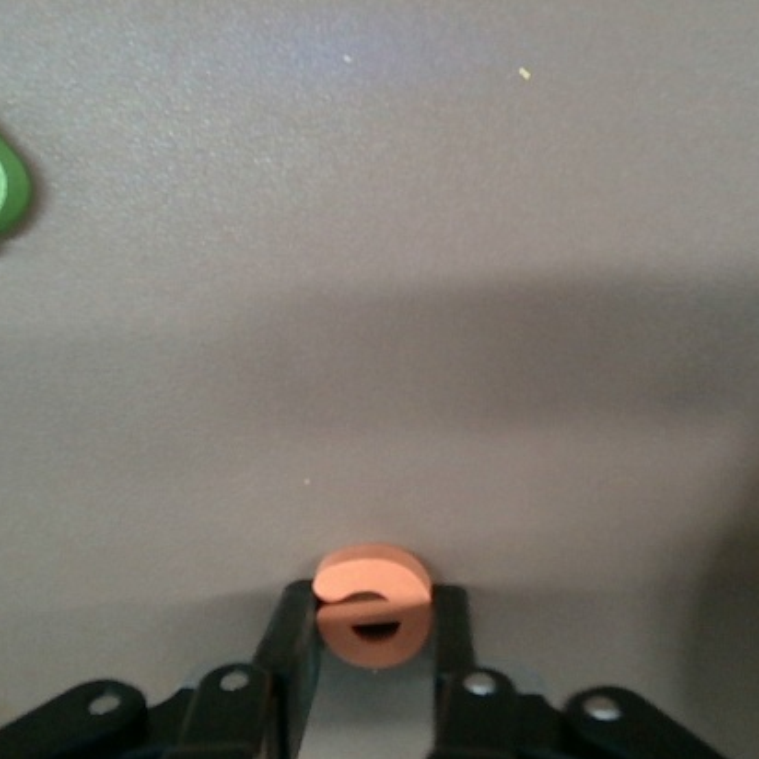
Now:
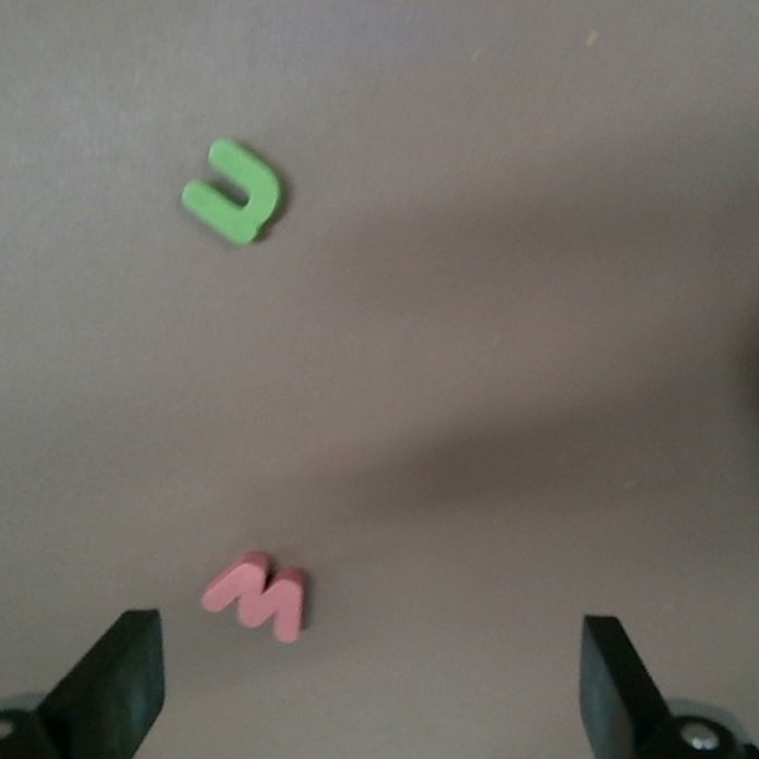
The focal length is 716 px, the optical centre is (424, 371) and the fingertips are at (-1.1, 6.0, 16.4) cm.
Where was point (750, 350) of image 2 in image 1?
[677, 588]
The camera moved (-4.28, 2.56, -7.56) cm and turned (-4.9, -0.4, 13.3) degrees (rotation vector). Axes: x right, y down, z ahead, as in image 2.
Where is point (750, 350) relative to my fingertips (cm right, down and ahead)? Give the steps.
Match in image 1: (677, 588)
Lens distortion: small
With the camera's turn undone = (677, 588) rotated by (4.9, 0.4, -13.3) degrees = (713, 461)
Disparity in y = 461 - 350 = 111 px
Pixels from centre = 461 - 371 = 90 px
Depth = (focal length * move down - pixels from centre * move ahead) / disparity = (716 * 2.56 - 90 * (-7.56)) / 111 = (1832.96 - (-680.4)) / 111 = 2513.36 / 111 = 22.6 cm
Right of the camera = (x - centre x) * depth / focal length = (750 - 424) * 22.6 / 716 = 10.3 cm
Down from the camera = (y - centre y) * depth / focal length = (350 - 371) * 22.6 / 716 = -0.7 cm
Offset = (right, down, depth) - fingertips = (10.3, -0.7, 22.6) - (-1.1, 6.0, 16.4) = (11.4, -6.7, 6.2) cm
Between the fingers? no
